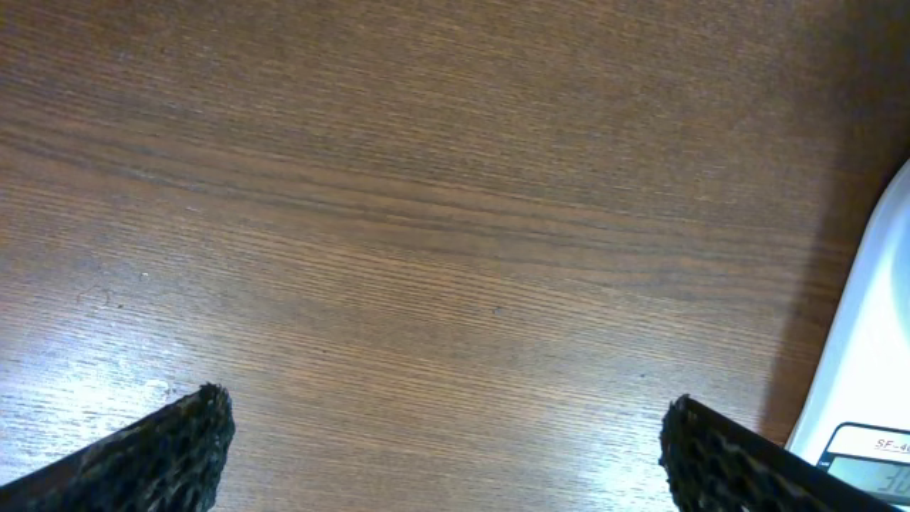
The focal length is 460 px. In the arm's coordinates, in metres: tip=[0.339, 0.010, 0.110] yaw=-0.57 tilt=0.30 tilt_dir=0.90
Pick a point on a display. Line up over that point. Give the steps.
Display: at (879, 477)
Going straight down, the gripper lands at: (445, 289)
Error right in the picture ≈ 0.210 m
Error up in the picture ≈ -0.088 m
Picture right, in the arm's axes = (cos(yaw), sin(yaw)) = (cos(-0.57), sin(-0.57)) = (0.842, -0.540)
Picture up, in the arm's axes = (-sin(yaw), cos(yaw)) = (0.540, 0.842)
Move = error right × picture right + error up × picture up = 0.210 × (0.842, -0.540) + (-0.088) × (0.540, 0.842) = (0.129, -0.187) m
Goal = tip + move = (0.339, 0.010) + (0.129, -0.187) = (0.468, -0.177) m
Length of the move = √(0.129² + (-0.187)²) = 0.227 m
Lined up before the move (within 0.02 m)? 0.227 ≥ 0.02, so no
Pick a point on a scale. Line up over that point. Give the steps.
Scale: at (850, 433)
Going straight down, the gripper lands at: (445, 289)
Error right in the picture ≈ 0.189 m
Error up in the picture ≈ -0.063 m
Picture right, in the arm's axes = (cos(yaw), sin(yaw)) = (cos(-0.57), sin(-0.57)) = (0.842, -0.540)
Picture up, in the arm's axes = (-sin(yaw), cos(yaw)) = (0.540, 0.842)
Move = error right × picture right + error up × picture up = 0.189 × (0.842, -0.540) + (-0.063) × (0.540, 0.842) = (0.125, -0.155) m
Goal = tip + move = (0.339, 0.010) + (0.125, -0.155) = (0.464, -0.145) m
Length of the move = √(0.125² + (-0.155)²) = 0.199 m
Lined up before the move (within 0.02 m)? 0.199 ≥ 0.02, so no
